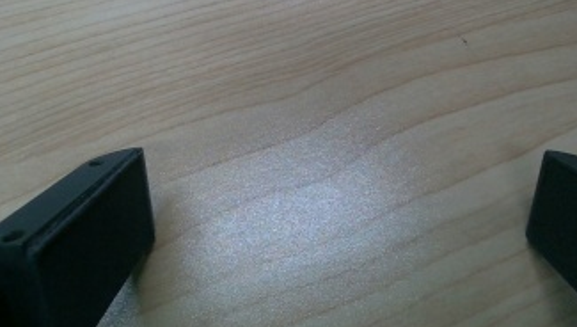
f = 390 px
Question: Which has the larger depth value, pixel <31, 223> or pixel <249, 130>?
Answer: pixel <249, 130>

Question: Which is more close to camera, pixel <80, 84> or pixel <398, 221>?
Answer: pixel <398, 221>

Question: How far does pixel <126, 308> lie from the point of view of this shot in cm? Just the number.
Answer: 9.3

Question: What's the 3D distance pixel <249, 23> to pixel <387, 9> in cm? Just the number.
Answer: 4.6

Question: Guess how far pixel <249, 23> is from the lens. Give it in cm. Just the number.
Answer: 12.5

Question: What's the depth of pixel <387, 9> in this frame in cm? Just the number.
Answer: 12.6

